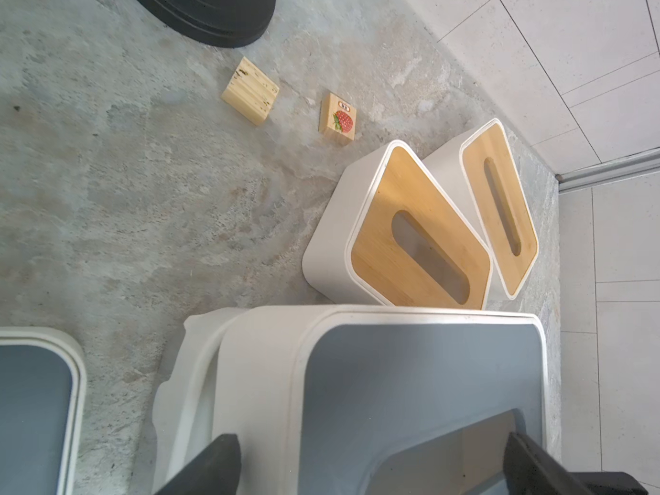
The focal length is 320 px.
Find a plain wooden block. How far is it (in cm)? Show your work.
Pixel: (250, 92)
Endpoints: (237, 110), (265, 74)
Span in the image = sqrt((265 - 237)**2 + (110 - 74)**2) = 46 px
Actual span ~ 3.2 cm
Distance from the camera = focal length * actual span / span in the image = 320 * 3.2 / 46 = 22.3 cm
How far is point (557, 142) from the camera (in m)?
0.620
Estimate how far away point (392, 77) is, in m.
0.347
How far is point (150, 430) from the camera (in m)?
0.181
